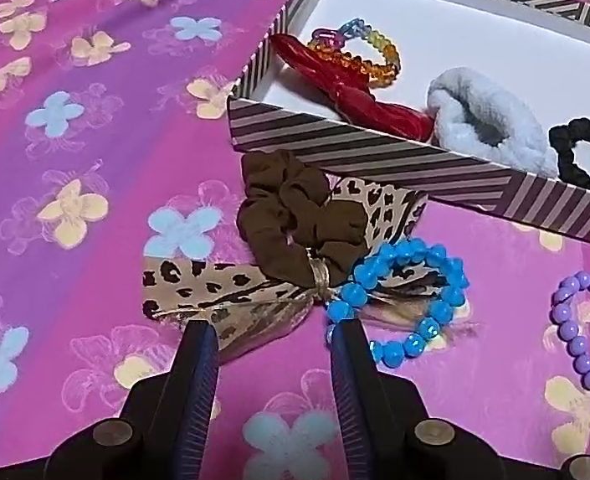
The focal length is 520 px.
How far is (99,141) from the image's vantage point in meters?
0.286

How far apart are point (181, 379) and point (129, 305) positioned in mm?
138

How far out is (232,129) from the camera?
0.883 feet

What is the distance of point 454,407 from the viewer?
0.204m

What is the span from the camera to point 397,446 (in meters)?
0.080

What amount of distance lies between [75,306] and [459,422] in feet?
0.585

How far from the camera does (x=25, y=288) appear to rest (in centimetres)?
22.7

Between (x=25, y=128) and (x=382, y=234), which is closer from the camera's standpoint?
(x=382, y=234)

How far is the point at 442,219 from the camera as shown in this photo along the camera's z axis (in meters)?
0.261

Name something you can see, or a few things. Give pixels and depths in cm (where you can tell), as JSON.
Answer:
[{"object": "blue bead bracelet", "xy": [402, 303]}, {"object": "striped tray", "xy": [528, 198], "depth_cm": 24.2}, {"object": "brown scrunchie", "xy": [289, 215], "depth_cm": 23.4}, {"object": "leopard-print bow", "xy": [193, 291], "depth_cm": 21.7}]

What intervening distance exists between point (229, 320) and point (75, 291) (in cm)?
8.2

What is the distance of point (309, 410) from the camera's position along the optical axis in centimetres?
20.3

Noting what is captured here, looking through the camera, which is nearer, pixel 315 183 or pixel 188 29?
pixel 315 183

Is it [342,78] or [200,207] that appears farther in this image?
[342,78]

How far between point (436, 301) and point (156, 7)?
0.307 meters

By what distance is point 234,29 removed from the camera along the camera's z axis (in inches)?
14.08

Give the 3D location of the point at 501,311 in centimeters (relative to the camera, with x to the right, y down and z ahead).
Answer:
(9.9, 3.5, 23.1)

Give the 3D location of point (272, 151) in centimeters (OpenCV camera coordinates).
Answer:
(-1.2, -4.8, 27.4)
